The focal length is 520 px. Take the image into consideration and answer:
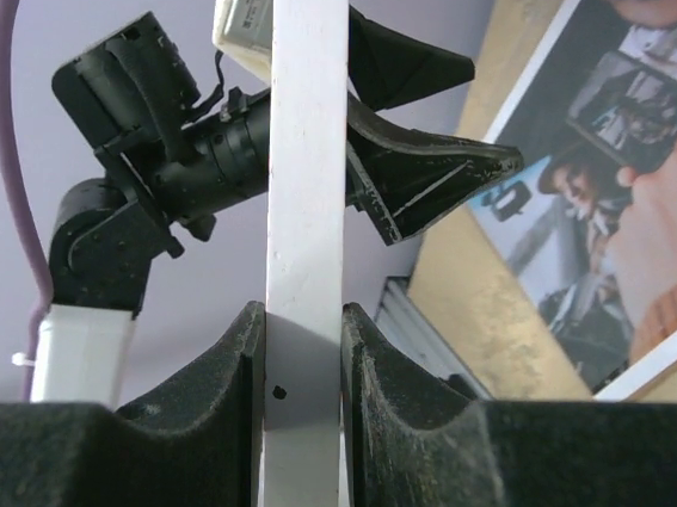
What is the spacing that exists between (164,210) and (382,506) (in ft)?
0.899

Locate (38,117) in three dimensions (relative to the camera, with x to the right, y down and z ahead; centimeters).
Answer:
(-30.3, -13.7, 50.5)

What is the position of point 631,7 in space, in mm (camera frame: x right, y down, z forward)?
(236, -199, 429)

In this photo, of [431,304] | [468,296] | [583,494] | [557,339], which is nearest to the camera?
[583,494]

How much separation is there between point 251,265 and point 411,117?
28.2 cm

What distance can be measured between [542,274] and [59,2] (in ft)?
1.724

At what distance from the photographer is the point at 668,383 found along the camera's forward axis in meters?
0.405

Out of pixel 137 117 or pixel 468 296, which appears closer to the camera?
pixel 137 117

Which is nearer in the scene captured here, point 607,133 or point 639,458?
point 639,458

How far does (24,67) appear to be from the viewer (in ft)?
1.574

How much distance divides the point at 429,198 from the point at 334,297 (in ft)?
0.557

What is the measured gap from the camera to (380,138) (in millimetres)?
245

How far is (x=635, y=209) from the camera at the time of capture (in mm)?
426

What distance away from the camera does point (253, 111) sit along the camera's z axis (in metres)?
0.291

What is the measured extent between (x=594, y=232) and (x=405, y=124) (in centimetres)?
28.6

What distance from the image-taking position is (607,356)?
0.449 meters

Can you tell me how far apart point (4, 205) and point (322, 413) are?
54.4 cm

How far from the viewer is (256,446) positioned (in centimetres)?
10.6

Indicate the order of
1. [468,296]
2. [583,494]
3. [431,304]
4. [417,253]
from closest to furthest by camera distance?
[583,494], [468,296], [431,304], [417,253]

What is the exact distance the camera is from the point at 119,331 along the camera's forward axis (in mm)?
320

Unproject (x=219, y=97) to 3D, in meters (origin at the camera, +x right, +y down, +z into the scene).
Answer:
(-0.072, -0.094, 0.308)

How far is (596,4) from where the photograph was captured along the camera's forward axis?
0.458 metres

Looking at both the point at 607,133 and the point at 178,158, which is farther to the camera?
the point at 607,133
